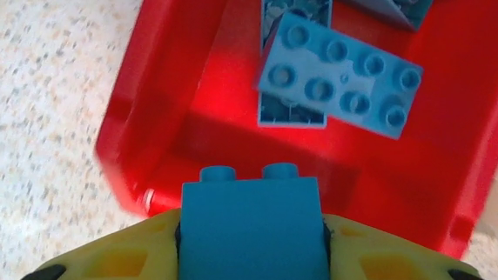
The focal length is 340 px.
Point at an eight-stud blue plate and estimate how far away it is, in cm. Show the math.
Location: (342, 77)
Edge pixels: (325, 113), (352, 38)
Size in pixels = √((352 - 325)² + (113 - 38)²) = 80 px
Real size ≈ 3.1 cm
Distance = focal length · real size / size in pixels = 340 · 3.1 / 80 = 13.2 cm
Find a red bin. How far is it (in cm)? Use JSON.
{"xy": [142, 116], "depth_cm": 11.3}
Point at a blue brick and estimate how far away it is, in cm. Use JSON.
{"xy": [251, 230], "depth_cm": 7.4}
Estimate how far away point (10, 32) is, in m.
0.183
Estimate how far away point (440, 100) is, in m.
0.129
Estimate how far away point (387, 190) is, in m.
0.144
